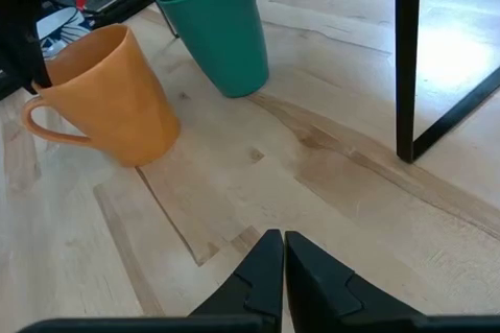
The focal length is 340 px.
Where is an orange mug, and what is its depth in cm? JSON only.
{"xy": [105, 93], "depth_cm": 25.6}
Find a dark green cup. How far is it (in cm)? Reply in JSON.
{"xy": [216, 25], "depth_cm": 26.8}
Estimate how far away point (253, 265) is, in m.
0.080
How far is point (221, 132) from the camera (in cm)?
30.7
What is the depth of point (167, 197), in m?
0.276
